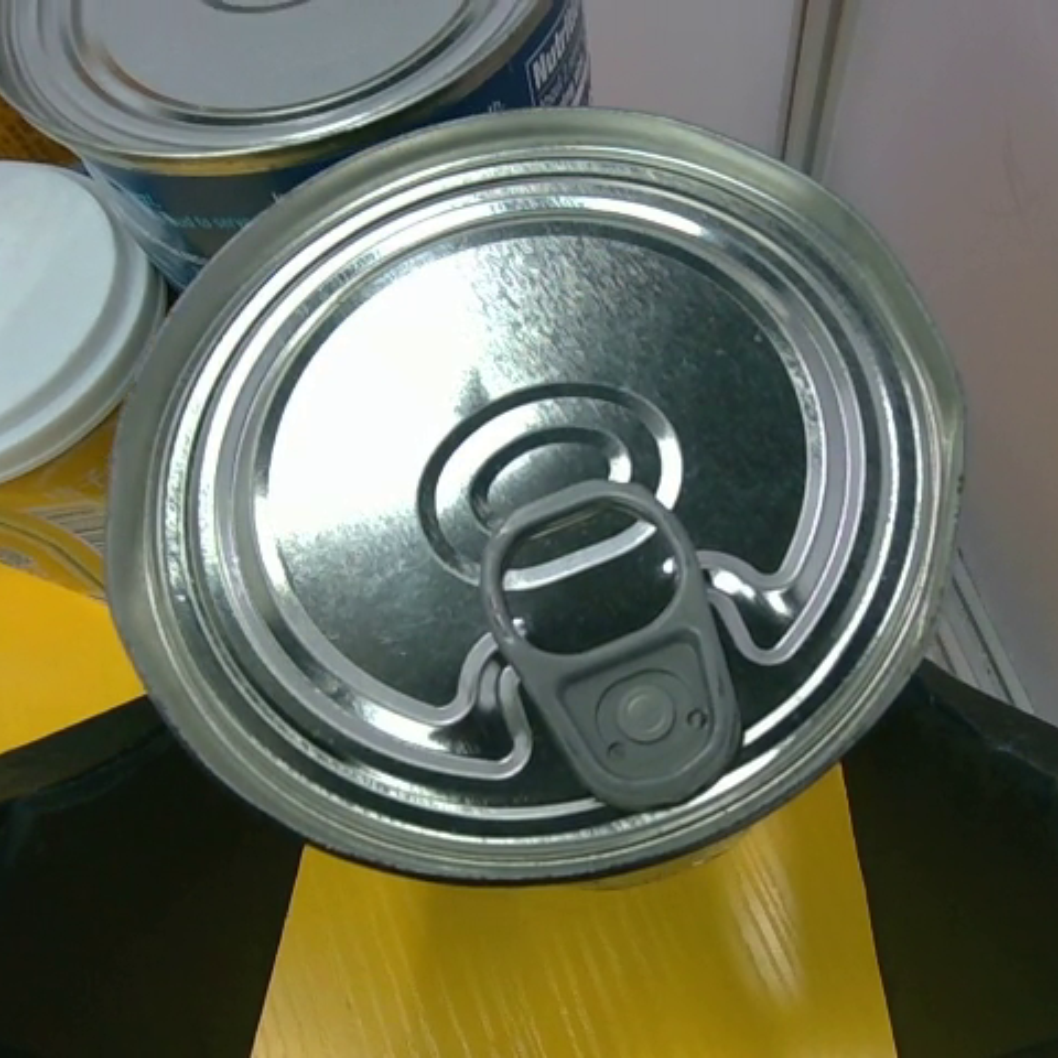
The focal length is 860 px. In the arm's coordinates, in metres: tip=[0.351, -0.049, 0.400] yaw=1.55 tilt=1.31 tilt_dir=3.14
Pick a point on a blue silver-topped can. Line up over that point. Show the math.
Blue silver-topped can: pixel (199, 109)
Where the gripper would land: (584, 636)
Gap right in the image ≈ -0.043 m
Gap up in the image ≈ 0.048 m
Image right, in the arm's axes = (cos(yaw), sin(yaw)) = (cos(1.55), sin(1.55)) = (0.021, 1.000)
Image up, in the arm's axes = (-sin(yaw), cos(yaw)) = (-1.000, 0.021)
Move = gap right × image right + gap up × image up = -0.043 × (0.021, 1.000) + 0.048 × (-1.000, 0.021) = (-0.049, -0.042) m
Target = tip + move = (0.351, -0.049) + (-0.049, -0.042) = (0.302, -0.091) m
Distance to move = √((-0.049)² + (-0.042)²) = 0.065 m
Already lined up (within 0.02 m)? 0.065 ≥ 0.02, so no
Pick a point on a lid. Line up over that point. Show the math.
Lid: pixel (536, 463)
Where the gripper would land: (584, 636)
Gap right in the image ≈ 0.003 m
Gap up in the image ≈ -0.005 m, after correcting for the viewing angle (in raw pixels, the point is above the landing spot)
Image right, in the arm's axes = (cos(yaw), sin(yaw)) = (cos(1.55), sin(1.55)) = (0.021, 1.000)
Image up, in the arm's axes = (-sin(yaw), cos(yaw)) = (-1.000, 0.021)
Move = gap right × image right + gap up × image up = 0.003 × (0.021, 1.000) + (-0.005) × (-1.000, 0.021) = (0.005, 0.003) m
Target = tip + move = (0.351, -0.049) + (0.005, 0.003) = (0.356, -0.046) m
Distance to move = √(0.005² + 0.003²) = 0.006 m
Already lined up (within 0.02 m)? 0.006 < 0.02, so yes
